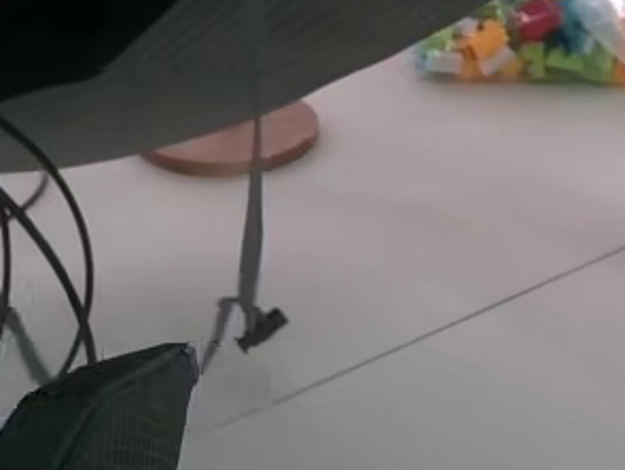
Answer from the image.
[INFO] closest between point (564, 337) and point (179, 403): point (179, 403)
[INFO] point (407, 388) distance to camera: 39.5 cm
[INFO] depth to point (293, 403): 38.7 cm
[INFO] point (515, 43) ↔ point (70, 468) distance: 68.9 cm
